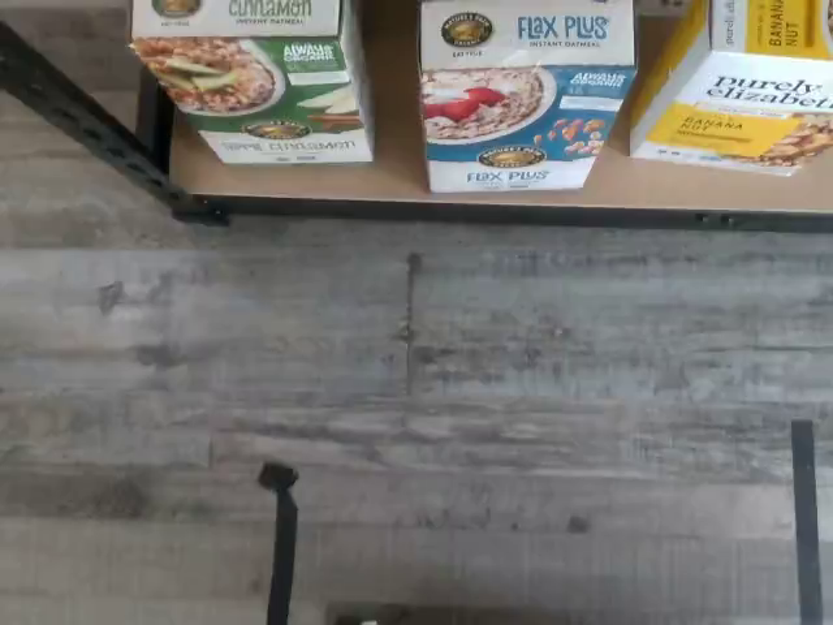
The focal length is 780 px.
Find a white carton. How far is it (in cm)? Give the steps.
Pixel: (527, 78)
Edge pixels: (422, 95), (625, 95)
Apparent size = 625 − 422 = 203 px
Real size ≈ 12.3 cm
Depth = focal length × real size / apparent size = 780 × 12.3 / 203 = 47.3 cm
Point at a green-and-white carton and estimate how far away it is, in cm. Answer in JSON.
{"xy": [264, 74], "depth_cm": 49.1}
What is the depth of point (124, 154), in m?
0.544
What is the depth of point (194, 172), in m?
0.661
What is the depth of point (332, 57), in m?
0.472
